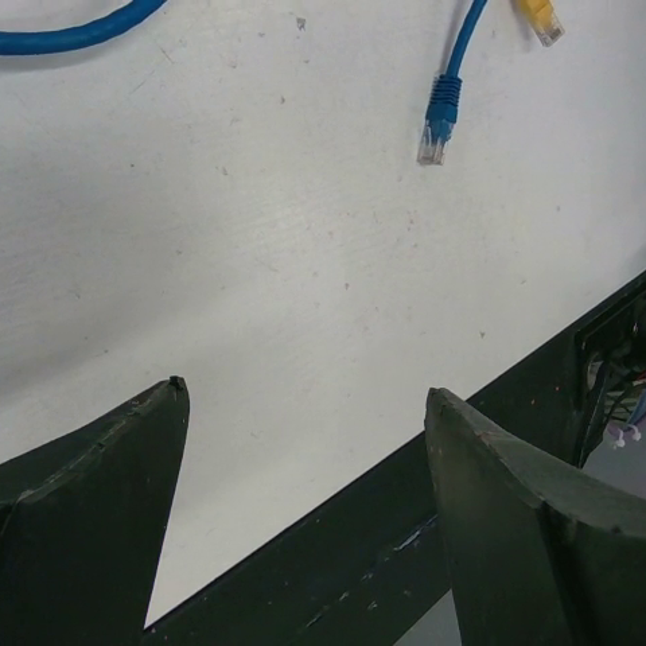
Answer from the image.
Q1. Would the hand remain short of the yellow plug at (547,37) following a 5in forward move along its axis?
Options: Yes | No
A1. Yes

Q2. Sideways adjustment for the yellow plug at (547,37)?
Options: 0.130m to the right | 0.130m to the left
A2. 0.130m to the right

